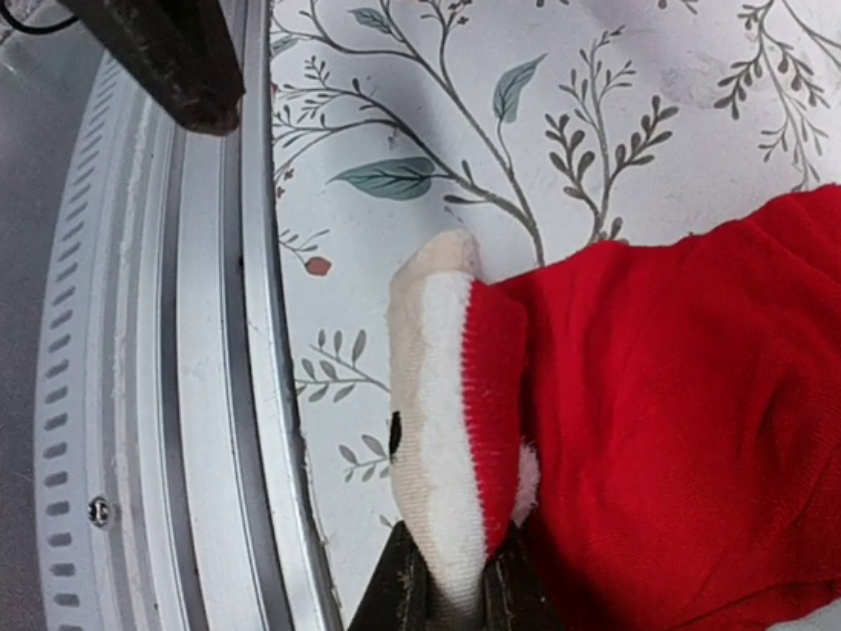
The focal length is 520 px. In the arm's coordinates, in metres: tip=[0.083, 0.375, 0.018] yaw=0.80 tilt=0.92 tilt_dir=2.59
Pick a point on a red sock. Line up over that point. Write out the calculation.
Red sock: pixel (693, 400)
Going straight down, the gripper lands at: (456, 540)
Gap right in the picture ≈ 0.048 m
Gap up in the picture ≈ 0.023 m
Picture right, in the arm's axes = (cos(yaw), sin(yaw)) = (cos(0.80), sin(0.80)) = (0.697, 0.717)
Picture up, in the arm's axes = (-sin(yaw), cos(yaw)) = (-0.717, 0.697)
Move = gap right × picture right + gap up × picture up = 0.048 × (0.697, 0.717) + 0.023 × (-0.717, 0.697) = (0.017, 0.050) m
New position = tip + move = (0.083, 0.375) + (0.017, 0.050) = (0.100, 0.425) m
Length of the move = √(0.017² + 0.050²) = 0.053 m
Lined up before moving (within 0.02 m)? 0.053 ≥ 0.02, so no
